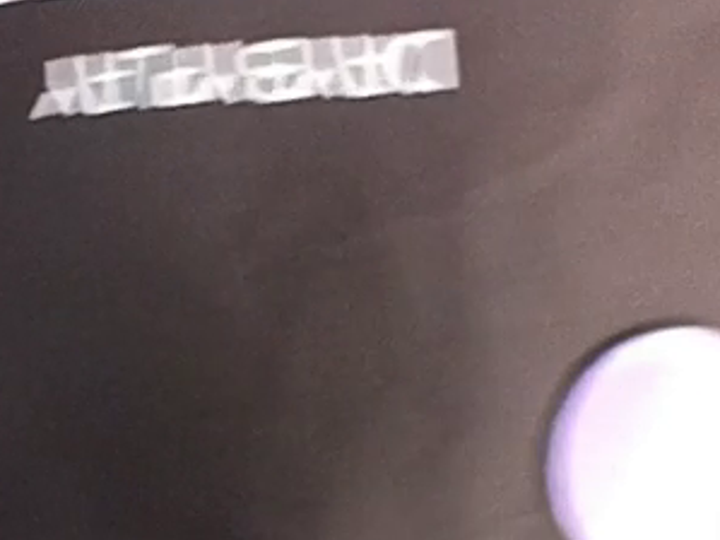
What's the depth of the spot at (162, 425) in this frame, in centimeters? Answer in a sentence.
From where the picture was taken, the spot at (162, 425) is about 14.3 cm away.
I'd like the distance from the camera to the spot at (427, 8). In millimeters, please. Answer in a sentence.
The z-distance from the camera to the spot at (427, 8) is 144 mm.
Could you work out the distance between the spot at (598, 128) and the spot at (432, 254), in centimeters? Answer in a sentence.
The segment joining the spot at (598, 128) and the spot at (432, 254) has a length of 3.8 cm.
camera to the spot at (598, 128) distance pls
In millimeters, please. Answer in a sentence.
Seen from the camera, the spot at (598, 128) lies at a depth of 144 mm.
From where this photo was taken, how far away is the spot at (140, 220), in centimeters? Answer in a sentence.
From where the picture was taken, the spot at (140, 220) is about 14.3 cm away.
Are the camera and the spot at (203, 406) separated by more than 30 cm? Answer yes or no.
no
